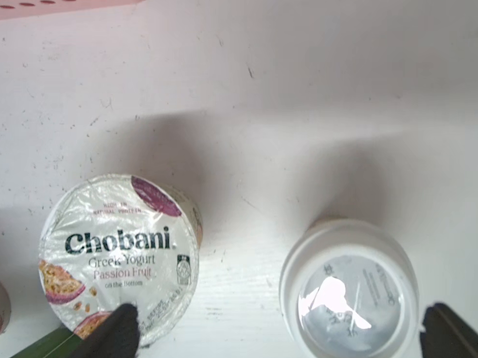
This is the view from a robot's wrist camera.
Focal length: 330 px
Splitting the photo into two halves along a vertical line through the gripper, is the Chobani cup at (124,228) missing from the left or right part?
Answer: Right.
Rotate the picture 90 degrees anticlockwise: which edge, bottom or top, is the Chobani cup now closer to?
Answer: Bottom.
